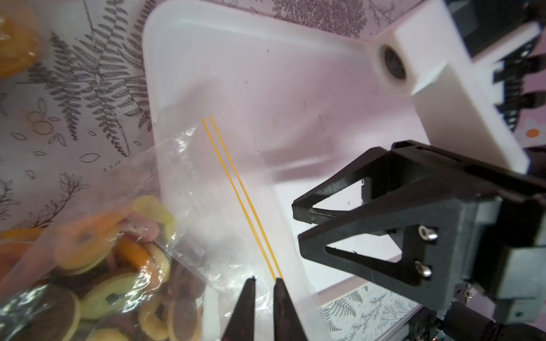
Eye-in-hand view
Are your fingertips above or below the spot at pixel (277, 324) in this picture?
above
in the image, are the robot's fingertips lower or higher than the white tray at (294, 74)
lower
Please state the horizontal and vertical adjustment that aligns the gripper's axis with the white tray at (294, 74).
27 millimeters right, 88 millimeters up
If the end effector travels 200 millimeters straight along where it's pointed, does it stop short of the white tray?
no
